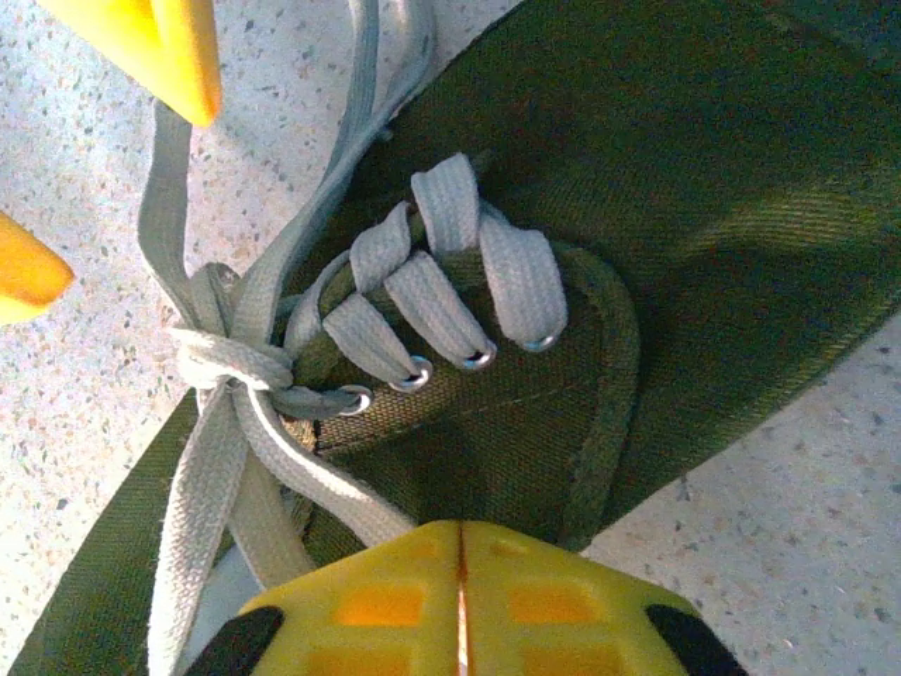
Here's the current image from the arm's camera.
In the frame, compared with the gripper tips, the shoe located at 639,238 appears higher.
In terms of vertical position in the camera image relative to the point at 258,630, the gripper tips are further up.
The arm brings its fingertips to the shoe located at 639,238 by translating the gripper 3.1 centimetres to the right, 4.6 centimetres up and 2.6 centimetres forward.
